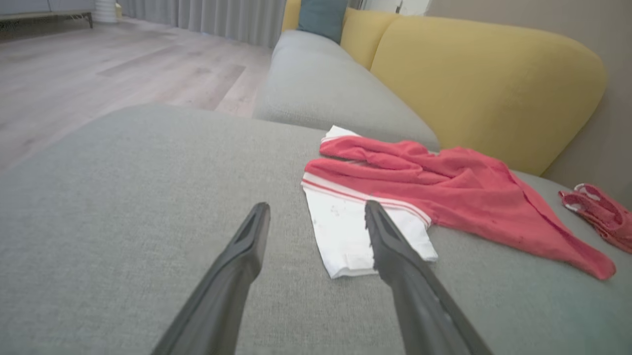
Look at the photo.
what is distance of point column 564, row 82 to the camera
[a] 55.7 cm
[b] 97.6 cm
[a] 55.7 cm
the depth at point column 211, row 143?
[a] 33.4 cm
[b] 15.6 cm
[c] 71.4 cm
[a] 33.4 cm
For this image, determine the depth of point column 217, row 52.
[a] 114.2 cm
[b] 240.5 cm
[c] 54.2 cm
[b] 240.5 cm
depth from camera for point column 270, row 15
[a] 309.0 cm
[b] 454.1 cm
[a] 309.0 cm
Point column 361, row 193: more than 40 cm from the lens or not?
[a] No
[b] Yes
[a] No
Compute the depth of point column 532, row 126 in camera coordinates.
[a] 62.4 cm
[b] 33.9 cm
[a] 62.4 cm
Looking at this photo, what's the depth of point column 287, row 337?
[a] 17.2 cm
[b] 37.8 cm
[a] 17.2 cm
